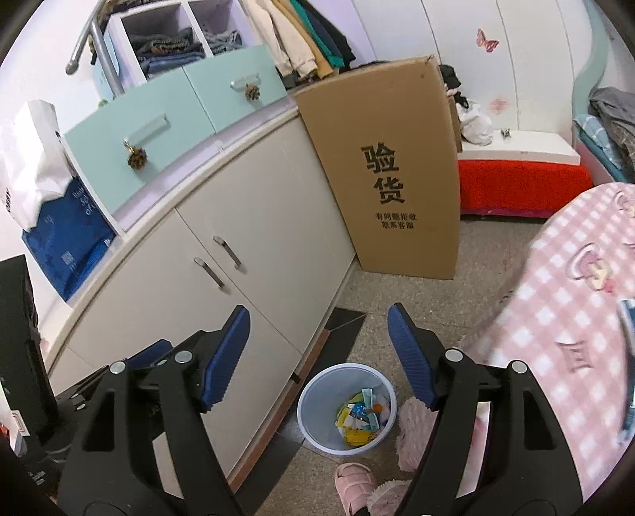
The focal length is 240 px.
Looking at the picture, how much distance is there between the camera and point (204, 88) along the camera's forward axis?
0.54 metres

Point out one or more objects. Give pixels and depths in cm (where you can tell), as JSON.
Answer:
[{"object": "pink checked cloth", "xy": [556, 318]}, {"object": "white cabinet", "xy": [204, 257], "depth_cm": 51.6}]

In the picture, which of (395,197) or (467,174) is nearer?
(395,197)

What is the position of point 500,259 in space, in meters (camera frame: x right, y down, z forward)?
(0.811, 0.069, 0.875)

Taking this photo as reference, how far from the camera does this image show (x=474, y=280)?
87.0cm

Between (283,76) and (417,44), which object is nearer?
(283,76)

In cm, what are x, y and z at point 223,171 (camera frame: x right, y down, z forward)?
(-23.0, -17.4, 54.2)

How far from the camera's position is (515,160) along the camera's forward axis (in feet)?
2.55

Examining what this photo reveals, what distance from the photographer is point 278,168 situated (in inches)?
27.32

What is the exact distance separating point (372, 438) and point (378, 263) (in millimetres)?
729

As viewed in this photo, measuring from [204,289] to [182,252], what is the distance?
4.18 inches

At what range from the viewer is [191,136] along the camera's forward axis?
54.5 centimetres

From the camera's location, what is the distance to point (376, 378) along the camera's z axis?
1.796 feet

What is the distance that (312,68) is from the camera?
74.9 centimetres

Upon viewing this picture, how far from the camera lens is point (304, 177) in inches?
31.46

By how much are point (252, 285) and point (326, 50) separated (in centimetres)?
87.6

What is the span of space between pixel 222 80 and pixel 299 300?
2.500 feet

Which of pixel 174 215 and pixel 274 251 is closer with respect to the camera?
pixel 174 215
